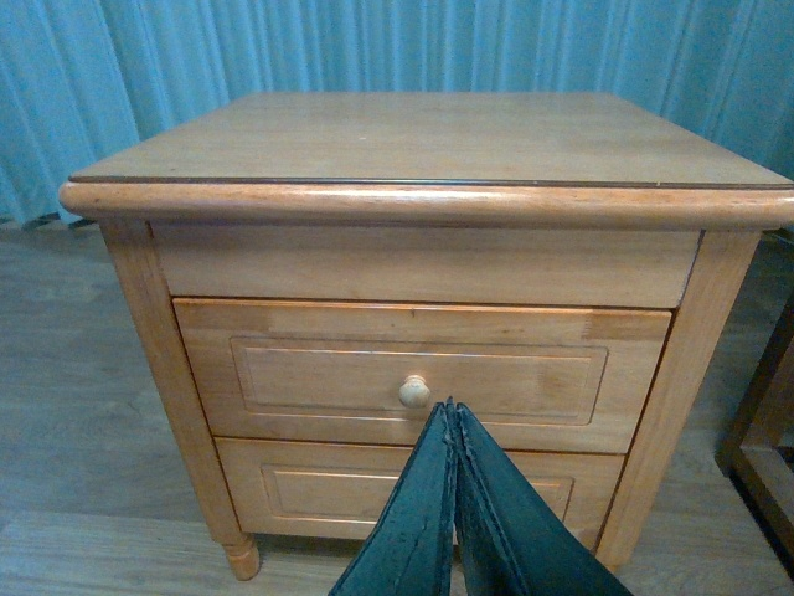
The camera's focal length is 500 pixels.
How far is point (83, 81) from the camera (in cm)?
130.3
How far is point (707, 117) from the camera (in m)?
1.251
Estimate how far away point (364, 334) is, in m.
0.380
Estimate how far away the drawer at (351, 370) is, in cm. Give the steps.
Real size ≈ 37.2 cm
Edge pixels: (191, 365), (649, 382)
Size in pixels = √((649 − 191)² + (382 − 365)²) = 458 px
Distance = focal length × real size ÷ size in pixels = 500 × 37.2 ÷ 458 = 40.6 cm
